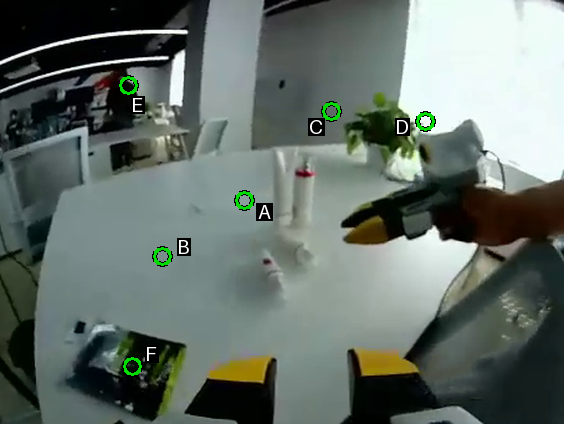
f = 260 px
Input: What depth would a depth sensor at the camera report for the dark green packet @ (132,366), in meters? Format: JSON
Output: {"result_m": 0.245}
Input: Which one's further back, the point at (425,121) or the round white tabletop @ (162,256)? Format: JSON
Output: {"result": "point at (425,121)"}
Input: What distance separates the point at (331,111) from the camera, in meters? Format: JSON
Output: {"result_m": 2.922}
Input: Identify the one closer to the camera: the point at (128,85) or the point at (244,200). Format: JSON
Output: {"result": "point at (244,200)"}
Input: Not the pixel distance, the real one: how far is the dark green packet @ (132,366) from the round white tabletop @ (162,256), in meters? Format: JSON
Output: {"result_m": 0.250}
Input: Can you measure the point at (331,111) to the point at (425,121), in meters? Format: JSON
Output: {"result_m": 1.124}
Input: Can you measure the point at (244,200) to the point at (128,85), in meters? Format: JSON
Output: {"result_m": 3.962}
